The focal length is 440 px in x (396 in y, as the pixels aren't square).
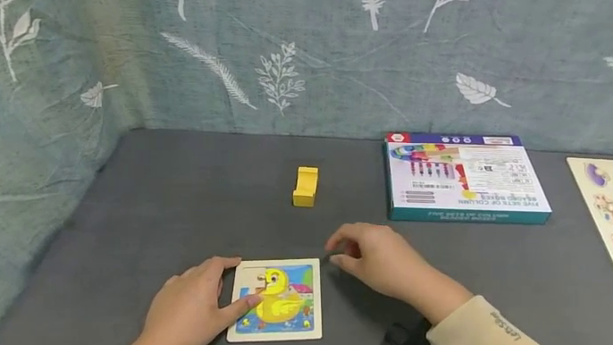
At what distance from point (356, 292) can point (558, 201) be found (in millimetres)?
344

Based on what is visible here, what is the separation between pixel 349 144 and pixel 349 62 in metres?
0.174

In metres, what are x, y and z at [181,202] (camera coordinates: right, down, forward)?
(-0.184, 0.048, 0.668)

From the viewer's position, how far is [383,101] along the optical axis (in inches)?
26.73

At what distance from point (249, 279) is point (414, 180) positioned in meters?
0.277

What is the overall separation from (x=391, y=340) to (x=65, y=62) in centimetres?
53.4

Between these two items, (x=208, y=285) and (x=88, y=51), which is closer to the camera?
(x=208, y=285)

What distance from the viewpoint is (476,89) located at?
2.125 ft

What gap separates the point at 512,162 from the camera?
67.1 centimetres

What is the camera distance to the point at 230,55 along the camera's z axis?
0.637 meters

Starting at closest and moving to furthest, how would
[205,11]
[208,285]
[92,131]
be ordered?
[208,285] → [205,11] → [92,131]

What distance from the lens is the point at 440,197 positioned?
632mm

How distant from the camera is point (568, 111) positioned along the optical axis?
2.149 feet

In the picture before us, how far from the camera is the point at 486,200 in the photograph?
2.051 ft

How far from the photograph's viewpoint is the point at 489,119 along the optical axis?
69.0cm

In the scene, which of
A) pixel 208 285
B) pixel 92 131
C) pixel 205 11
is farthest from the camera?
pixel 92 131

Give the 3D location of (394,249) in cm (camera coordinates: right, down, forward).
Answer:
(9.7, 9.2, 49.3)

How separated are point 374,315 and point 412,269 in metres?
0.115

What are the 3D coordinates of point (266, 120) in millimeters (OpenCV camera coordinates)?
(-66, -96, 731)

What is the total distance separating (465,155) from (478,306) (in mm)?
315

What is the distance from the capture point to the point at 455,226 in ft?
2.061

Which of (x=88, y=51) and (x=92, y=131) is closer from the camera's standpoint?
(x=88, y=51)
